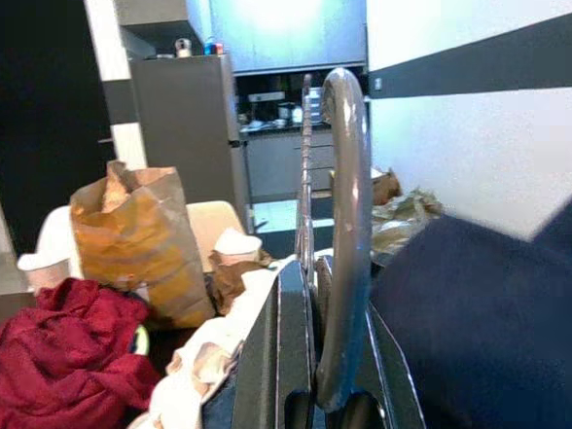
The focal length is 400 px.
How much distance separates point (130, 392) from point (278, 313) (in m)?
0.430

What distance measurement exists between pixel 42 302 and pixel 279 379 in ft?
2.208

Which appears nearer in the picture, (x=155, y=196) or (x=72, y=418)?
(x=72, y=418)

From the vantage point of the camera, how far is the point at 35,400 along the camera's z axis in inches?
14.41

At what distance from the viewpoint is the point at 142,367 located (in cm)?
47.8

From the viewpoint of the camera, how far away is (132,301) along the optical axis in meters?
0.614

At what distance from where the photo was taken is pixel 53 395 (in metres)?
0.375

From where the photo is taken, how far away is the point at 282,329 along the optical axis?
78 mm

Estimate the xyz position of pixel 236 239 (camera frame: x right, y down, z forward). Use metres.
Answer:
(-0.102, 0.053, 0.827)

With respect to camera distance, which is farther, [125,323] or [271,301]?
[125,323]

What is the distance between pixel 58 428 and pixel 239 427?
39.3 cm

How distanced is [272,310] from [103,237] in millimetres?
614

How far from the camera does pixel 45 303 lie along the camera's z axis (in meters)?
0.602

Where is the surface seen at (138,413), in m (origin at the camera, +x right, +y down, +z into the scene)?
(-0.165, 0.223, 0.441)

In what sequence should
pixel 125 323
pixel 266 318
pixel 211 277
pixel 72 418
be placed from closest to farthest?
pixel 266 318 → pixel 72 418 → pixel 125 323 → pixel 211 277

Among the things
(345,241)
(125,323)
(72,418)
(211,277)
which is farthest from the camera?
(211,277)

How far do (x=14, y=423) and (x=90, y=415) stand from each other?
62mm

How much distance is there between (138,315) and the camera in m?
0.592

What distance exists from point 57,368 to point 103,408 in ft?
0.216

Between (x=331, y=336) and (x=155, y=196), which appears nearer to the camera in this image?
(x=331, y=336)

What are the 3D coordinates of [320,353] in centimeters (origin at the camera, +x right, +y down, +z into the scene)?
(0.7, 2.7, 7.6)

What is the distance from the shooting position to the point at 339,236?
5.9 cm

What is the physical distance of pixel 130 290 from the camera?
26.16 inches
